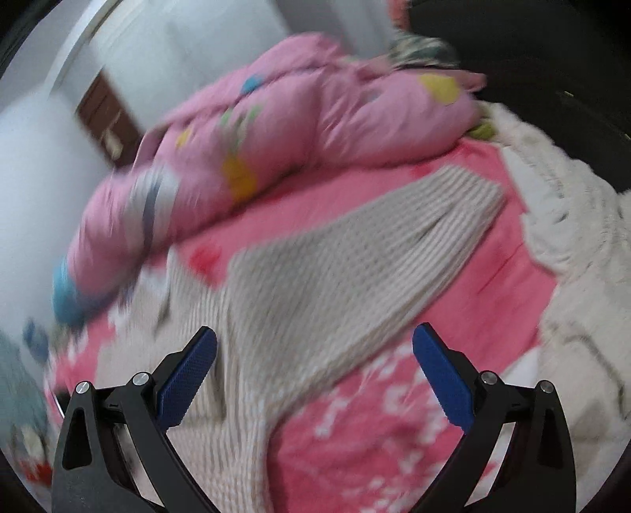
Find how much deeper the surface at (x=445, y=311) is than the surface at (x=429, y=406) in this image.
51mm
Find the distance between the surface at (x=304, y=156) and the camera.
490mm
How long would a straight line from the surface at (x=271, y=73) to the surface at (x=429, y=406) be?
638mm
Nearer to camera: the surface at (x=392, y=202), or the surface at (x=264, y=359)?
the surface at (x=264, y=359)
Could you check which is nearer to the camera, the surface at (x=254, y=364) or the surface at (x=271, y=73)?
the surface at (x=254, y=364)
